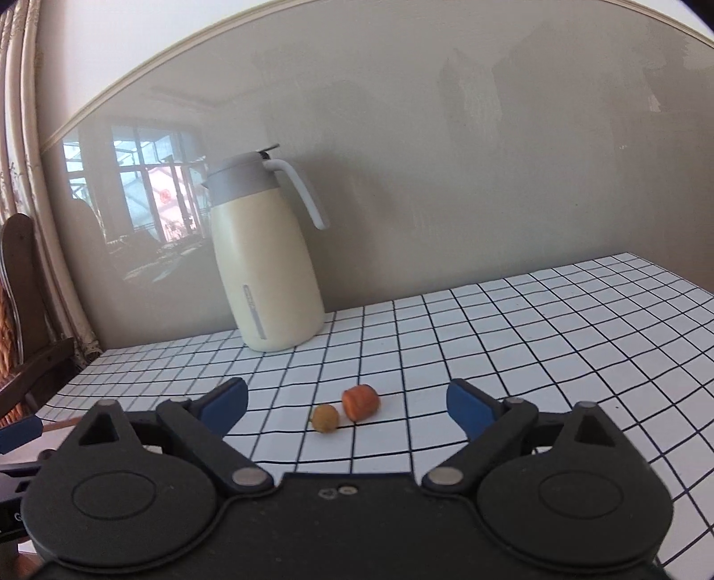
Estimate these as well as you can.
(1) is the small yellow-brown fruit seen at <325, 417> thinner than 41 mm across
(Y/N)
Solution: Y
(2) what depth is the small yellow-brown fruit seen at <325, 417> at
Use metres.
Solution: Roughly 0.273 m
